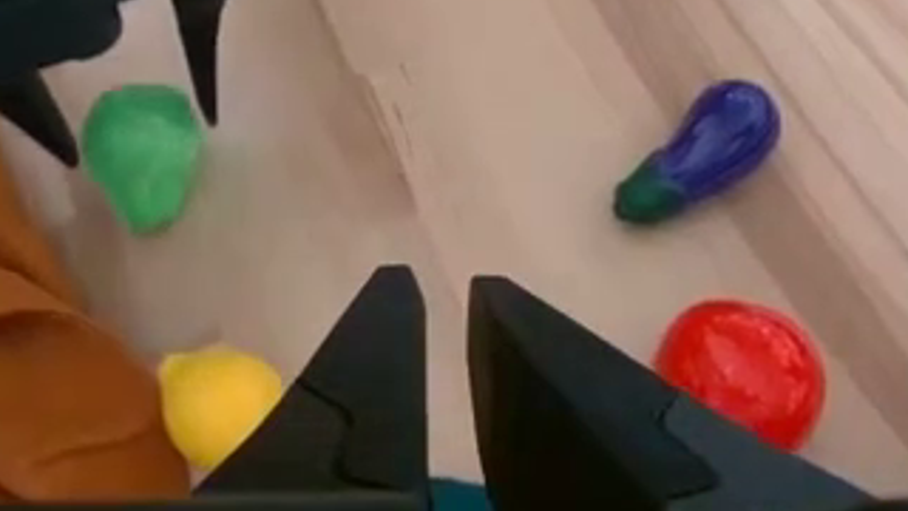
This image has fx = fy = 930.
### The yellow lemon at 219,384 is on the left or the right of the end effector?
left

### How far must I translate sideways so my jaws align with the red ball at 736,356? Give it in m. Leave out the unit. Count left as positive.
-0.119

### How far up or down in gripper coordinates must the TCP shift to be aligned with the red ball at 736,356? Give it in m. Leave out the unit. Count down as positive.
0.113

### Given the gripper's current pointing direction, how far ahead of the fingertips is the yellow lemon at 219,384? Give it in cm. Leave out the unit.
18.0

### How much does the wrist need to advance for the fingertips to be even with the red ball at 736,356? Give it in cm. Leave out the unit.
16.5

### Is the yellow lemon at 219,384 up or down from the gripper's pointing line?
down

